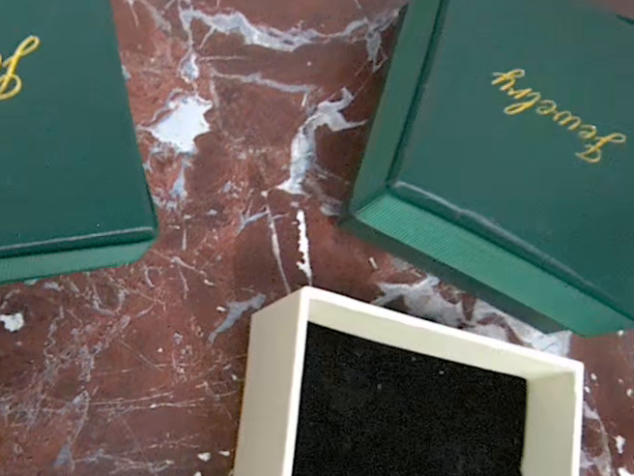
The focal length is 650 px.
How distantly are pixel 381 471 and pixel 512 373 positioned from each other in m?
0.05

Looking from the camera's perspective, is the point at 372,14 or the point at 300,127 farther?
the point at 372,14

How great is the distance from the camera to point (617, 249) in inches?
8.62

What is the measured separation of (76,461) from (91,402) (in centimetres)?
1.5

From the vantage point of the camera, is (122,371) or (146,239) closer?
(146,239)

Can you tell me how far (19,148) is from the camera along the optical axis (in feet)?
0.46

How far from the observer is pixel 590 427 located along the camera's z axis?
0.812 ft

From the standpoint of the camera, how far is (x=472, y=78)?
0.690 feet

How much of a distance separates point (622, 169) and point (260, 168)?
10.2cm

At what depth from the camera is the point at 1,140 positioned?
0.14 metres

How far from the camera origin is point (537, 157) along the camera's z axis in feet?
0.70

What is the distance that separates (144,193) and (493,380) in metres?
0.12

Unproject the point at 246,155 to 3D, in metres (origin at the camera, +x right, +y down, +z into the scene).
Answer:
(-0.024, -0.024, 0.213)

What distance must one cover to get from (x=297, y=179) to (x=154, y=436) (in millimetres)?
90

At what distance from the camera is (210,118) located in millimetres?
210

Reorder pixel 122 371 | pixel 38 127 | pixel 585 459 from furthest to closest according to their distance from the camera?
pixel 585 459 > pixel 122 371 > pixel 38 127

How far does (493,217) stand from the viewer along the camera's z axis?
201 millimetres

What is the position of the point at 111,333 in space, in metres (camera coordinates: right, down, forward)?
(-0.057, 0.024, 0.175)

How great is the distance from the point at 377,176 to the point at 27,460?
12.0 cm

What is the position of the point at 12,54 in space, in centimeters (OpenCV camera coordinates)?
(-7.1, -4.1, 14.7)

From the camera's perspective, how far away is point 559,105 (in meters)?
0.22

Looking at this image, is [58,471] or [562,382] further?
[562,382]

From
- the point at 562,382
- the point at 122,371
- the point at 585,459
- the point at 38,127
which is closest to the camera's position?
the point at 38,127
